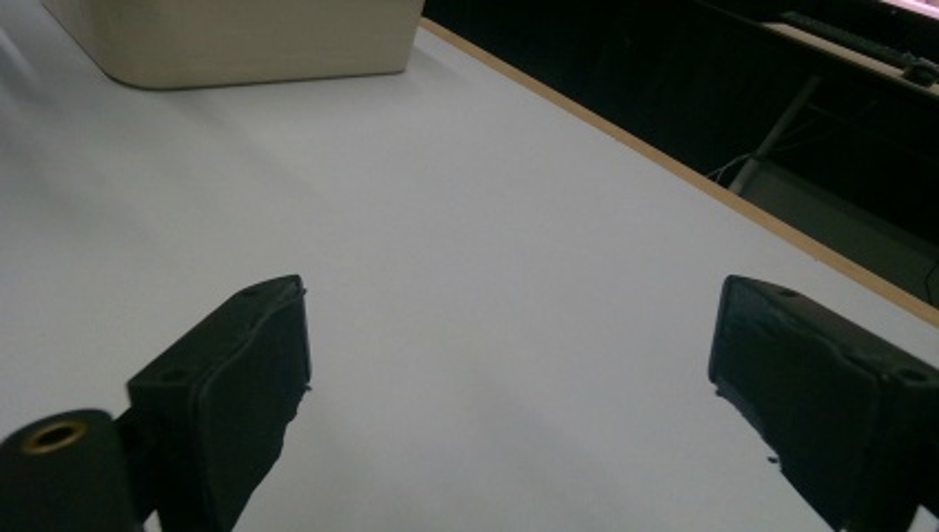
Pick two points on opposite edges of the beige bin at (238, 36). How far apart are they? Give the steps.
Physical size ≈ 23.8 cm
Edge pixels: (80, 44), (410, 44)
Size in pixels = 410 − 80 = 330 px
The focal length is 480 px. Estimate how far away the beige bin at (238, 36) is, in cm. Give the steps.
Distance from the camera = focal length × physical size / size in pixels = 480 × 23.8 / 330 = 34.6 cm
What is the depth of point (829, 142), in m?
1.429
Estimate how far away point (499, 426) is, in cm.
19.1
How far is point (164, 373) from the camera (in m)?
0.062
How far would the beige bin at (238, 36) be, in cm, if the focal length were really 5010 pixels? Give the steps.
Distance from the camera = focal length × physical size / size in pixels = 5010 × 23.8 / 330 = 361.3 cm
